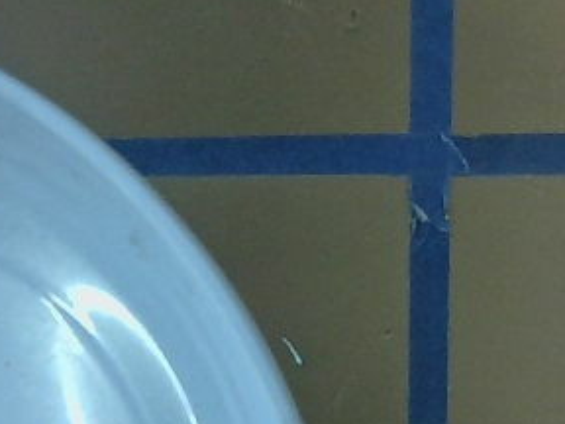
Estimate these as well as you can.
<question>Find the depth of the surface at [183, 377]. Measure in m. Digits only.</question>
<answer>0.182</answer>
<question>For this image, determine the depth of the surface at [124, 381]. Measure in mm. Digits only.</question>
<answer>186</answer>
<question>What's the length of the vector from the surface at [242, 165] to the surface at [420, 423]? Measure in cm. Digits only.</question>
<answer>8.1</answer>
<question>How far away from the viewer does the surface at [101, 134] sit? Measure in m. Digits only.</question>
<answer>0.240</answer>
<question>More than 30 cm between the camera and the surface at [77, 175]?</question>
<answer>no</answer>
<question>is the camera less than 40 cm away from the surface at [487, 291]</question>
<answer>yes</answer>
